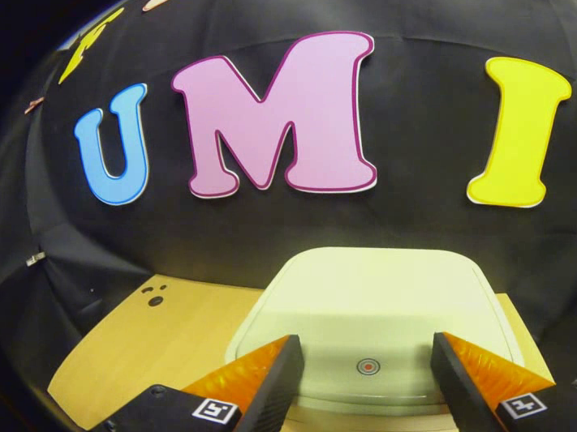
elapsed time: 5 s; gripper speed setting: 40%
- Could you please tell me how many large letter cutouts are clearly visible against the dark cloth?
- There are three large letter cutouts on the dark cloth.
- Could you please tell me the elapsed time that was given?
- 5 s
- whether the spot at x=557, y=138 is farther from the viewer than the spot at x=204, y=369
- no
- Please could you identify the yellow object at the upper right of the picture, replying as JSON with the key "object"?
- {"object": "yellow letter I cutout"}
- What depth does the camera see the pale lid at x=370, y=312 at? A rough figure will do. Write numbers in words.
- eighteen centimetres
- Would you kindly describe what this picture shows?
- A gripper with two dark and orange fingers reaches toward a pale, rounded container on a wooden surface, with colourful letter cutouts on a black cloth behind it.
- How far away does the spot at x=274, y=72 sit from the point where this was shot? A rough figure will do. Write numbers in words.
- thirty-five centimetres
